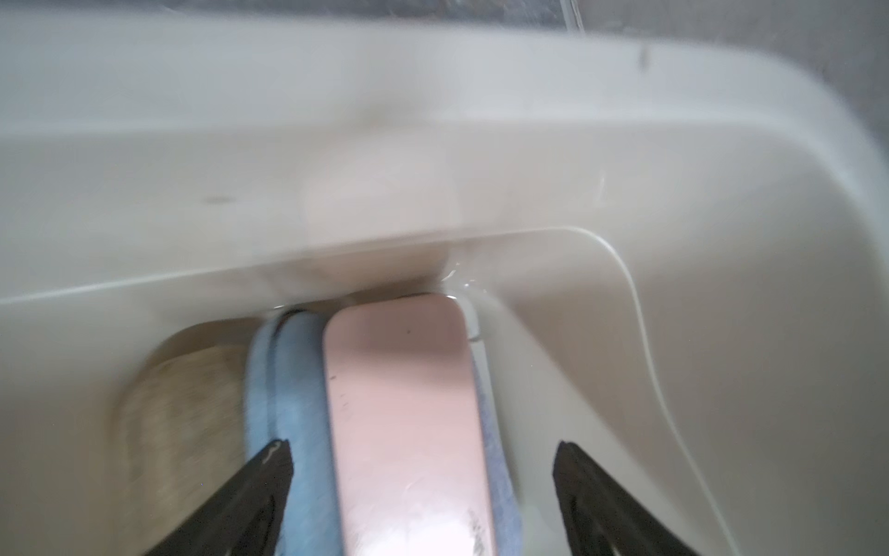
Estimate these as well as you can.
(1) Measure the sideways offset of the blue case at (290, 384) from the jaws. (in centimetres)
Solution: About 5.9 centimetres left.
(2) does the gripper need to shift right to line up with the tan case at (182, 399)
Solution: no
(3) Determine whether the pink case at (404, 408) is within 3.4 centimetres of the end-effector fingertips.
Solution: no
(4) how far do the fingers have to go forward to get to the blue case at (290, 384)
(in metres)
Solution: About 0.036 metres along the axis.
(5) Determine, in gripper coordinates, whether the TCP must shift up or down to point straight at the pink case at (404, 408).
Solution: The gripper should go down.
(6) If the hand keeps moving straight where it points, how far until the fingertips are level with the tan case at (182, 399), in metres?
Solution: Approximately 0.029 metres.
